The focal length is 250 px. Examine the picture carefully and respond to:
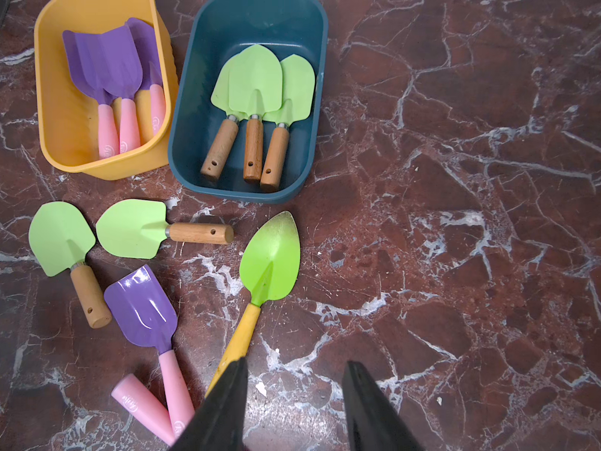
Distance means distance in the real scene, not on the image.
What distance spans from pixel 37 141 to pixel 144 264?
0.840 feet

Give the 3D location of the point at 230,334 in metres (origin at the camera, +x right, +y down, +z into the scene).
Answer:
(-0.087, 0.125, 0.309)

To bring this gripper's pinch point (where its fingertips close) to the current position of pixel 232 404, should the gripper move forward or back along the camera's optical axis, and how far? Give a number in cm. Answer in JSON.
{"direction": "back", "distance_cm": 2.0}

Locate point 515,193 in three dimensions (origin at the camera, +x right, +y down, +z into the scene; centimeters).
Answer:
(26.4, -3.6, 31.9)

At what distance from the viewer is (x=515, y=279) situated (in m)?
0.30

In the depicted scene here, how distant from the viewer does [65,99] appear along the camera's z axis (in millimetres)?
335

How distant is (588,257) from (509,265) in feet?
0.29

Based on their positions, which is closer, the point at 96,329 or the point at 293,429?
the point at 293,429

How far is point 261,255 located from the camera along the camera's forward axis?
317mm

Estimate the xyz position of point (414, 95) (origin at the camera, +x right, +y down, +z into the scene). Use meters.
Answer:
(0.154, -0.164, 0.349)

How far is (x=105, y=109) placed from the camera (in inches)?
13.75

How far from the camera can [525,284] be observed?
0.986 ft

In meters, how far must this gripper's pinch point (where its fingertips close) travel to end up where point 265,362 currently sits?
0.23

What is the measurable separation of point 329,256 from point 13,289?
0.43 meters

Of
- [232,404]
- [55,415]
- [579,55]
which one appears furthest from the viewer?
[579,55]

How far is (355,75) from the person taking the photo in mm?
358

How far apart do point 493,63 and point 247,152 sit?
1.143 feet

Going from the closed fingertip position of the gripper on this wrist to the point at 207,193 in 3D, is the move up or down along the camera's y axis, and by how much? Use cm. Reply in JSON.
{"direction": "up", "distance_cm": 8.3}

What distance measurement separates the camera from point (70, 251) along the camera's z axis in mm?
333

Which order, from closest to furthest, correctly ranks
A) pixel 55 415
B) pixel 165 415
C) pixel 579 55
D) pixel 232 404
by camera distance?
pixel 232 404 < pixel 165 415 < pixel 55 415 < pixel 579 55

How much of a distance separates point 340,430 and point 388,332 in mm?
114

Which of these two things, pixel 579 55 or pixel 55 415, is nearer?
pixel 55 415

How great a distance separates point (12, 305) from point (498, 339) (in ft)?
2.02

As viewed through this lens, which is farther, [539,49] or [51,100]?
[539,49]

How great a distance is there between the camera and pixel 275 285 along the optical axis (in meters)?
0.31

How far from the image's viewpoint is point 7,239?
1.139 ft

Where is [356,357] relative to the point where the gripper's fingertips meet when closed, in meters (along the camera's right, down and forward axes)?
(0.066, 0.092, 0.201)
